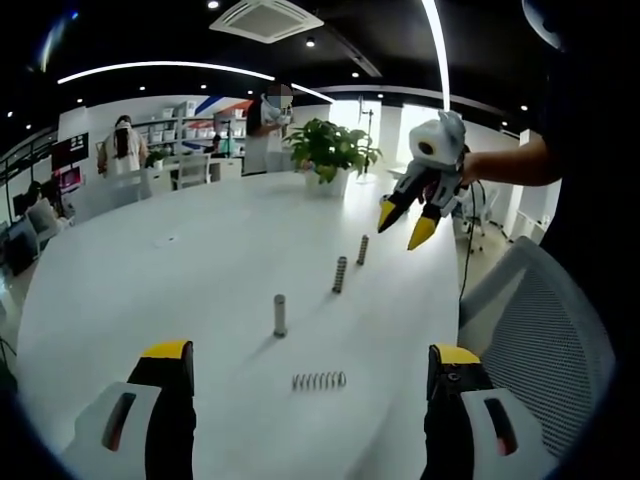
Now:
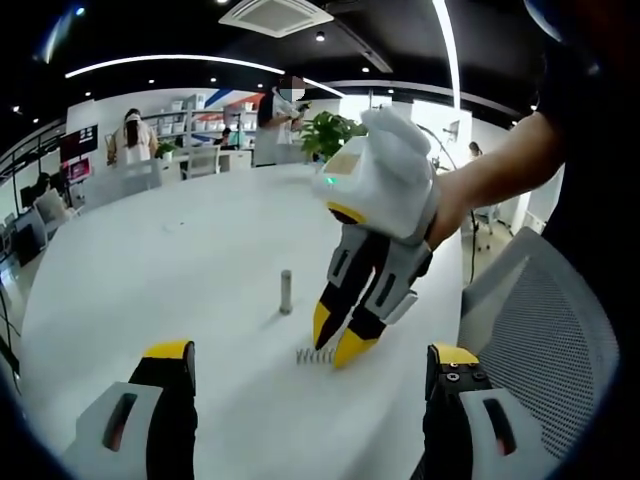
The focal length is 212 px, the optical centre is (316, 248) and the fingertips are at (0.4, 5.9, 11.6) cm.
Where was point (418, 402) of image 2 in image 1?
[418, 406]
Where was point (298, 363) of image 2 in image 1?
[294, 388]
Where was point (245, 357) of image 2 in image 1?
[242, 381]
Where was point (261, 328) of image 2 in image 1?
[257, 351]
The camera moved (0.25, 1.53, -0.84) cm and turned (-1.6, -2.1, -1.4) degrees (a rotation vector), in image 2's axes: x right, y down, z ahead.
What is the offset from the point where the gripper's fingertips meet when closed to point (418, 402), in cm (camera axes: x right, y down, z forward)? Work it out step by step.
Match in image 1: (418, 406)
Lens distortion: too large to triangulate
Depth ≈ 14.5 cm
Right of the camera ≈ 9.8 cm
Down from the camera ≈ 14.7 cm
From the fingertips = (right, down, depth) - fingertips = (9.8, 14.7, 14.5) - (0.4, 5.9, 11.6) = (9.4, 8.8, 2.9) cm
Would closing now pinch that exact spot? no
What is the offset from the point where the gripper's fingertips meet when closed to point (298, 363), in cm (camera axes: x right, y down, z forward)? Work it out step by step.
Match in image 1: (294, 388)
Lens distortion: too large to triangulate
Depth ≈ 18.7 cm
Right of the camera ≈ -1.8 cm
Down from the camera ≈ 11.4 cm
From the fingertips = (right, down, depth) - fingertips = (-1.8, 11.4, 18.7) - (0.4, 5.9, 11.6) = (-2.2, 5.5, 7.1) cm
Would closing now pinch that exact spot? no
